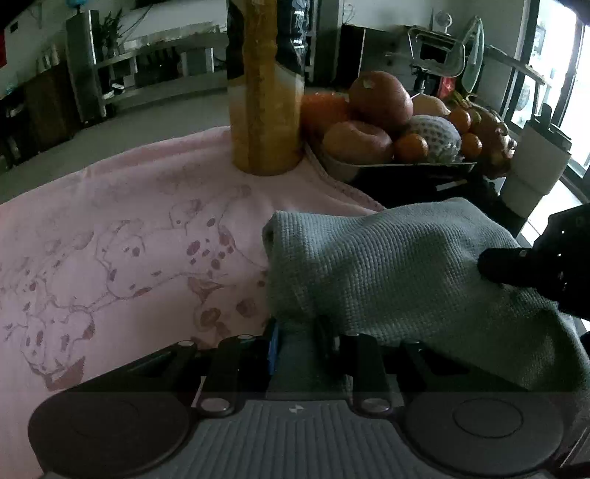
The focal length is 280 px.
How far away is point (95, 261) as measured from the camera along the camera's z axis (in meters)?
0.156

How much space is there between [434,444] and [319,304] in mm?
85

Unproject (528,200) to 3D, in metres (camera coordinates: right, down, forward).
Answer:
(0.307, -0.078, 0.258)

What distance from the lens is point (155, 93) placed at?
60.60 inches

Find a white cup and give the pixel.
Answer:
(535,170)

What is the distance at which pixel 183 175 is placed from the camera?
22.8 centimetres

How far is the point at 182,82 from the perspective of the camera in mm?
1555

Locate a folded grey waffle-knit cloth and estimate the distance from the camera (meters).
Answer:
(398, 265), 0.123 meters

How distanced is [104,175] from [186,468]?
305 millimetres

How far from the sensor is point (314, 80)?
1774 millimetres

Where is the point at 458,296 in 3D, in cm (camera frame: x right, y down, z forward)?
(7.8, 1.8, 11.5)

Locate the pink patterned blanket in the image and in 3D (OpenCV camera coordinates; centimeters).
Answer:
(122, 236), at (-13.1, -1.7, 17.4)

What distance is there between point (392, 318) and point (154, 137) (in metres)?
1.497

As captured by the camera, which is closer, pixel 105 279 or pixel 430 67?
pixel 105 279

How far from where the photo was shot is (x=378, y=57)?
4.958ft

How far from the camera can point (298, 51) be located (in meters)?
0.188

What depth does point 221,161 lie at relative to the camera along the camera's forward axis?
9.56 inches

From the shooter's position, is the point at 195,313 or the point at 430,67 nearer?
the point at 195,313

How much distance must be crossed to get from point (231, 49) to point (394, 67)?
204.3 centimetres

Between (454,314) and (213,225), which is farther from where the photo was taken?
(213,225)
